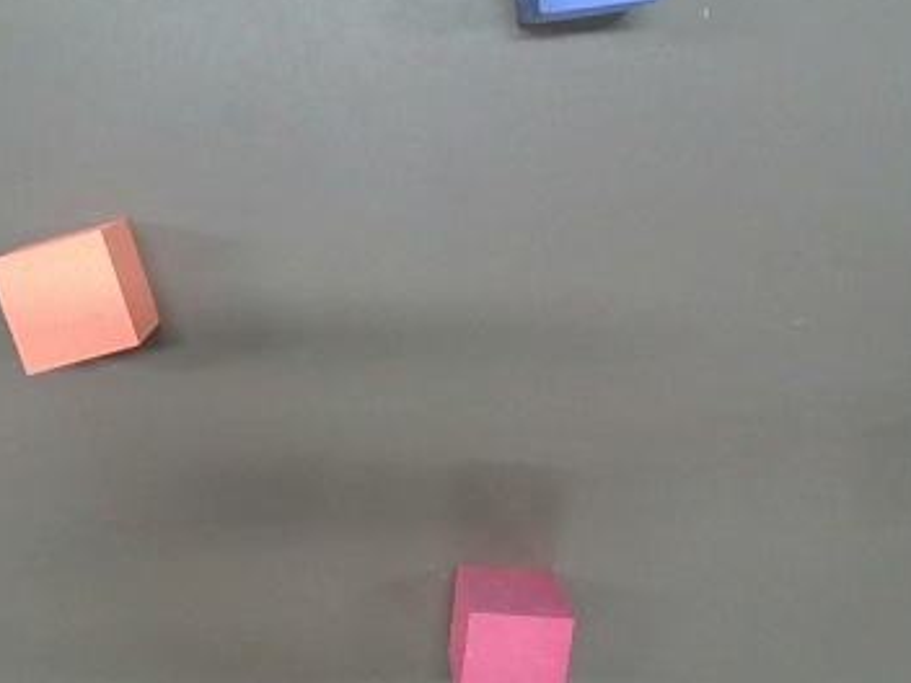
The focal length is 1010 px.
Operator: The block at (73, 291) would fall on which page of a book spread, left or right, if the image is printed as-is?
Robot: left
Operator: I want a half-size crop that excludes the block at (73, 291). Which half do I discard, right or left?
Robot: left
